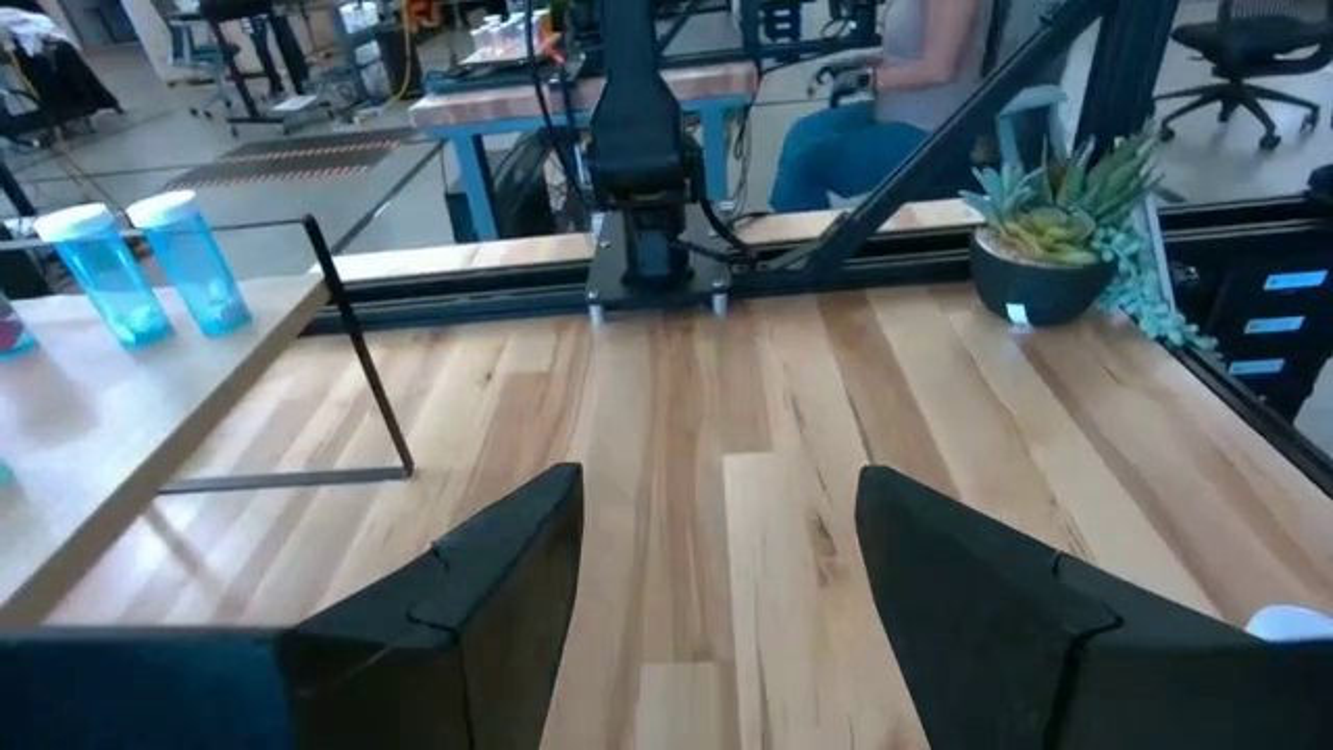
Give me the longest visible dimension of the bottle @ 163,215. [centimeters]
6.6 cm
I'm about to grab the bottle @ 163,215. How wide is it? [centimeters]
2.4 cm
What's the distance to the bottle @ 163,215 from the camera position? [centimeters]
29.1 cm
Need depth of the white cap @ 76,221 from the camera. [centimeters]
28.6 cm
